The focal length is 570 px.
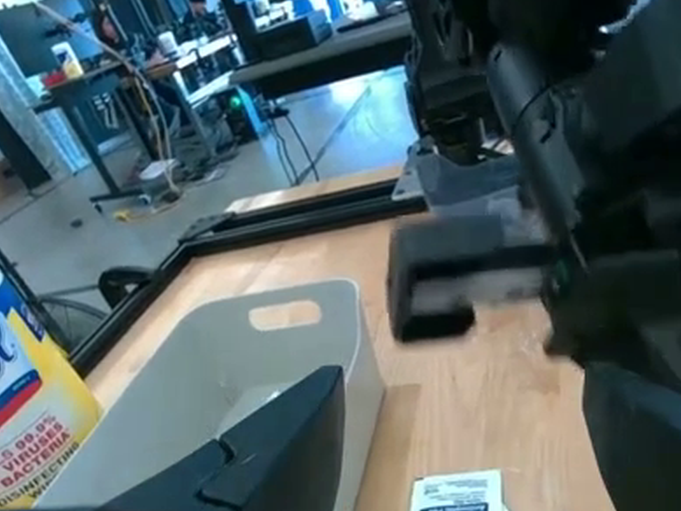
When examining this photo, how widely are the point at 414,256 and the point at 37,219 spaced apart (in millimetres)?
5053

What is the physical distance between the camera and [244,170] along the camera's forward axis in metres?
3.996

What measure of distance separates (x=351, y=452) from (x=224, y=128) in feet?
15.921

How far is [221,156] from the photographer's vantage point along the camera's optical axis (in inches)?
179.92

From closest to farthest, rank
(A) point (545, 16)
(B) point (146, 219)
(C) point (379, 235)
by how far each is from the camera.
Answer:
(A) point (545, 16) < (C) point (379, 235) < (B) point (146, 219)

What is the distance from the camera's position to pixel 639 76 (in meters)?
0.153

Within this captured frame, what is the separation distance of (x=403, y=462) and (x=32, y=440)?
8.38 inches

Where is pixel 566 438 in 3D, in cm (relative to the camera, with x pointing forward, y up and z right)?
(30.1, -10.3, 12.7)

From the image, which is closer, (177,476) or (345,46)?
(177,476)

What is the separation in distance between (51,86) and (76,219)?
3.029 ft

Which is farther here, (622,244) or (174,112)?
(174,112)

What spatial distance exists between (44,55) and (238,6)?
152.14 inches

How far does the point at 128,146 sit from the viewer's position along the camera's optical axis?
4.836 metres

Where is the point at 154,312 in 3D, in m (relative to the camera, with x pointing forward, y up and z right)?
(0.648, -0.063, -0.201)

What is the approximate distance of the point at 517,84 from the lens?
233 millimetres

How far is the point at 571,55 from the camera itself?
0.220 metres

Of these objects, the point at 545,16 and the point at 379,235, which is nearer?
the point at 545,16

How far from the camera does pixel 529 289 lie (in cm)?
19.6

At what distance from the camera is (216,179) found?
4068 millimetres

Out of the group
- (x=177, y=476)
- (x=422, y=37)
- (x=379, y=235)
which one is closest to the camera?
(x=177, y=476)

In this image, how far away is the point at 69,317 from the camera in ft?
9.186

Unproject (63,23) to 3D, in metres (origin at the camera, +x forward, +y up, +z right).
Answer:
(4.263, 1.612, -1.908)

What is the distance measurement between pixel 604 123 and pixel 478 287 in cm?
6.7
